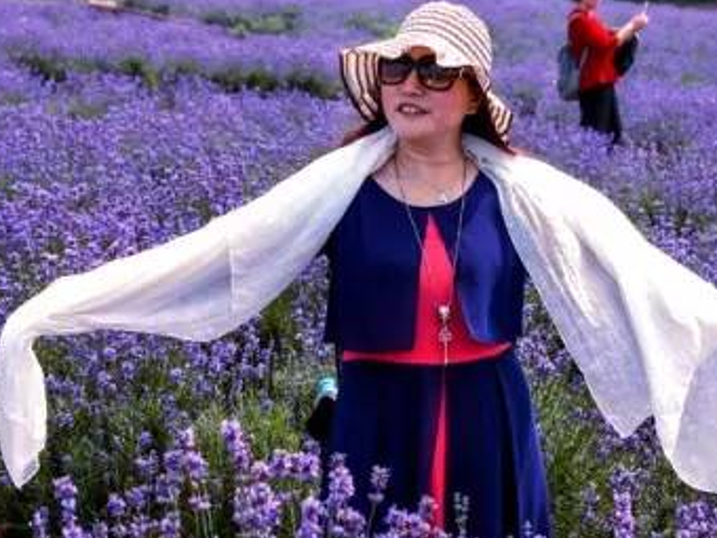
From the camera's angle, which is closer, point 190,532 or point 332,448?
point 332,448

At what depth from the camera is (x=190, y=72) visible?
12437 mm

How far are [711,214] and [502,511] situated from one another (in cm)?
417

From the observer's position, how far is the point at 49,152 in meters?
7.02

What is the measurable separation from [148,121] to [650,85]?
535cm

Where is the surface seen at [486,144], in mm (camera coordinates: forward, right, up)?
(3135, 236, 230)

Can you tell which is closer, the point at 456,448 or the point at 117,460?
the point at 456,448

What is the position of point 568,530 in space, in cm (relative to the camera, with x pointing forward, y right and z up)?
(399, 50, -62)

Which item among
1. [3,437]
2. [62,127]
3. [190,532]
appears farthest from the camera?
[62,127]

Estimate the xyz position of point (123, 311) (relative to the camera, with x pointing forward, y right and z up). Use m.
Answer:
(3.00, -0.42, -0.08)

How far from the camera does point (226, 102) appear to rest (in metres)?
9.37

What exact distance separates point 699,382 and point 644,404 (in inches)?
6.1

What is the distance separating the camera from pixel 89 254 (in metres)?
4.89

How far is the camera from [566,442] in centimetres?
410

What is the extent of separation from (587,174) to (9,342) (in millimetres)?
5030

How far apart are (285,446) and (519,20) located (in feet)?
51.9

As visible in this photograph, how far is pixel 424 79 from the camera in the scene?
2.97 metres

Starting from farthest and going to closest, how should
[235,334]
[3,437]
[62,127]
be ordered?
[62,127]
[235,334]
[3,437]

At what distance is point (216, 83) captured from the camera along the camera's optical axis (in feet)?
39.4

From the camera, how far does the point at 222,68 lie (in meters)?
12.4

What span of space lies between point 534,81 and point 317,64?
161 cm

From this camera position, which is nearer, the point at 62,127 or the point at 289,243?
the point at 289,243

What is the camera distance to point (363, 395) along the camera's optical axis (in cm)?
307
